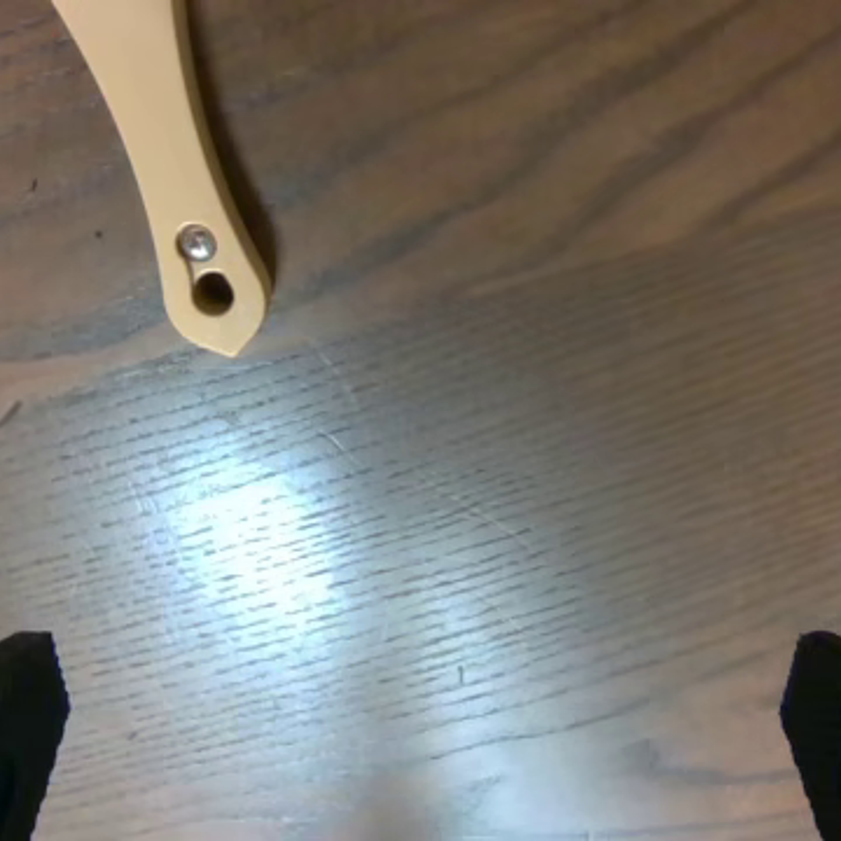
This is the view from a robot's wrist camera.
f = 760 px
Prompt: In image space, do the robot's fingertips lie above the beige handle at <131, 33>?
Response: Nope.

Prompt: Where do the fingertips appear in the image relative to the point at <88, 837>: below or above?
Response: In the image, the fingertips are above the point at <88, 837>.

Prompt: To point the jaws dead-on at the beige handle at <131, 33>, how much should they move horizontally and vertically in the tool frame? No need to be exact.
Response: It's 6cm left and 8cm up.

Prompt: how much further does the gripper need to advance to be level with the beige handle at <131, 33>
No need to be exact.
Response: 11cm ahead.

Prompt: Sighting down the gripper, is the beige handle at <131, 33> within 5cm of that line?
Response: nope

